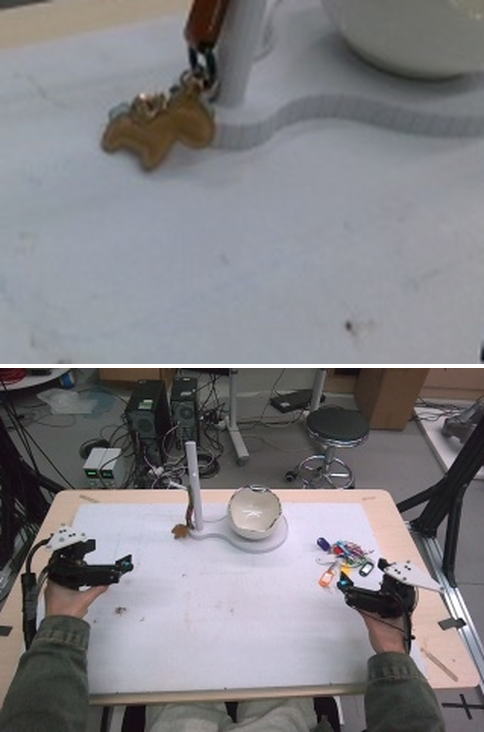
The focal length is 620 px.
- farther object (the brown charm located at (x=158, y=127) | point (x=110, y=299)): the brown charm located at (x=158, y=127)
- farther of point (x=124, y=96) and the orange clip located at (x=210, y=4): point (x=124, y=96)
- distance between the orange clip located at (x=210, y=4) and the brown charm located at (x=158, y=127): 6.3 cm
- deeper object, point (x=462, y=107) vs point (x=250, y=282): point (x=462, y=107)
